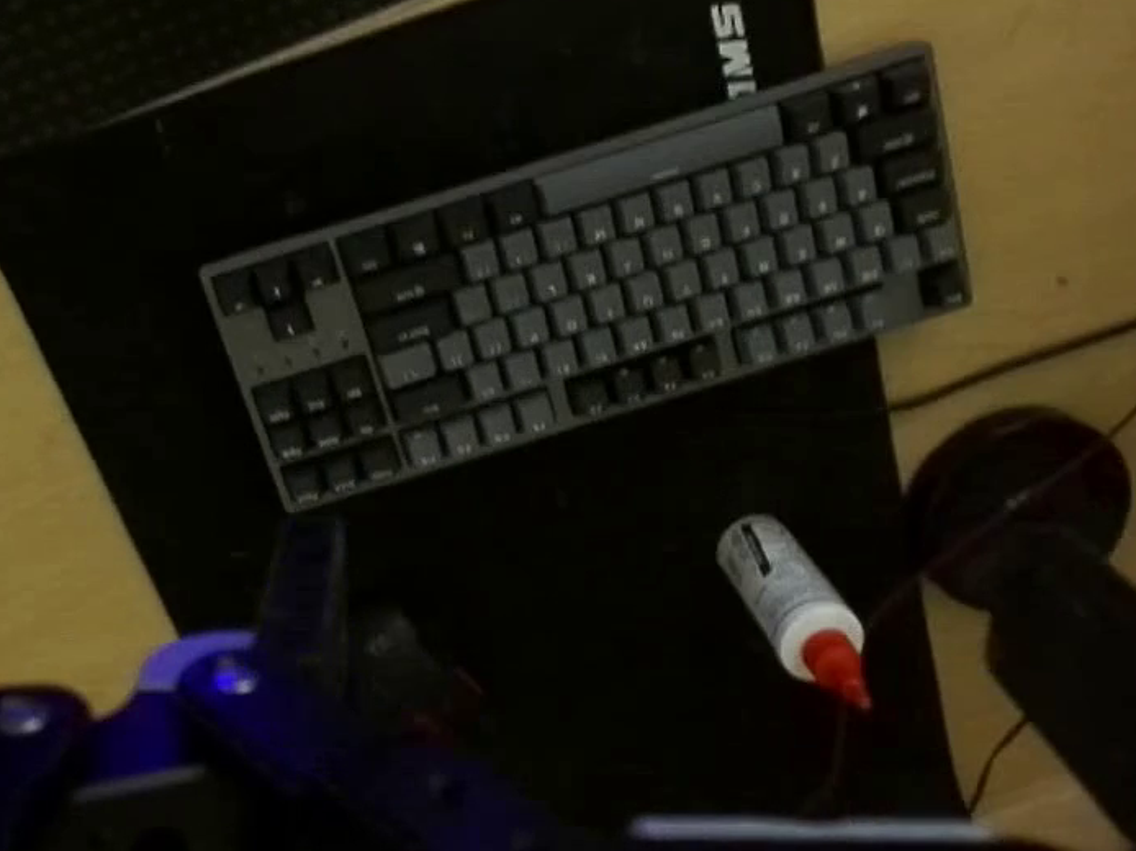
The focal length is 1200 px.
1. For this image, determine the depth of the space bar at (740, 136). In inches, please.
About 22.3 inches.
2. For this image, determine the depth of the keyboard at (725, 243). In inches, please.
About 22.9 inches.
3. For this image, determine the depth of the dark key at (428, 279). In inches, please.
About 22.7 inches.
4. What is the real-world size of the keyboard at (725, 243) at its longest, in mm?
About 360 millimeters.
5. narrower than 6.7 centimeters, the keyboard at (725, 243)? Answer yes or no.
No
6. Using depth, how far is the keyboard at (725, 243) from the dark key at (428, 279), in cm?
My estimate is 14.5 centimeters.
